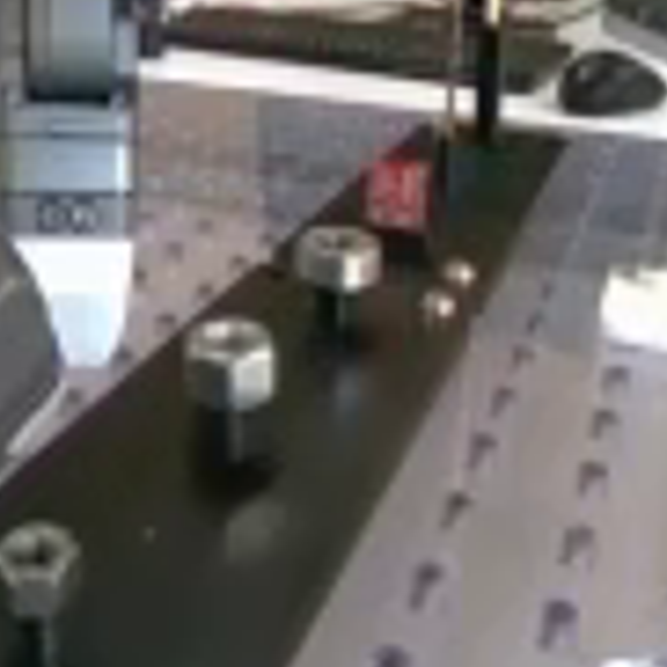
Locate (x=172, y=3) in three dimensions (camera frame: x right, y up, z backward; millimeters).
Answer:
(-216, 333, -1320)

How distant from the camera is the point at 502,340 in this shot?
0.965ft

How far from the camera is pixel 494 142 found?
0.453 meters

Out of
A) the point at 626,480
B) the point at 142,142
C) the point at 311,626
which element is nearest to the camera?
the point at 311,626

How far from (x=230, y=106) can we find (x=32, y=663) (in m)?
0.408

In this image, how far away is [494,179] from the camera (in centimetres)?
40.3

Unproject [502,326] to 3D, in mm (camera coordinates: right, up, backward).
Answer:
(49, 2, -301)

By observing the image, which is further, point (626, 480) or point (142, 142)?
point (142, 142)

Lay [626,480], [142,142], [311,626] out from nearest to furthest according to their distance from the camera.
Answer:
[311,626], [626,480], [142,142]

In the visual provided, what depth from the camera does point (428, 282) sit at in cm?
30.7

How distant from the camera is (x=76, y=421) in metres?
0.225

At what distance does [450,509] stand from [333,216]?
148 mm

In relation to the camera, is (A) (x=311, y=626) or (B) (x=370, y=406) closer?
(A) (x=311, y=626)

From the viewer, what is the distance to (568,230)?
377mm

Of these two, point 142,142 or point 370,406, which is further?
point 142,142

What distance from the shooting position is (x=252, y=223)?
1.219 feet

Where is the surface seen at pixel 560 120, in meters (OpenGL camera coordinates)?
(0.186, 0.133, -0.848)

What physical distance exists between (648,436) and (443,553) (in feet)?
0.232

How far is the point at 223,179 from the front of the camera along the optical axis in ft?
1.372

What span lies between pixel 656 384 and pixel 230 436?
12.2 cm

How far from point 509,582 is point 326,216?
6.79 inches

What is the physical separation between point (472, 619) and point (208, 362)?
0.067 meters

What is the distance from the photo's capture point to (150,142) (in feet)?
1.521
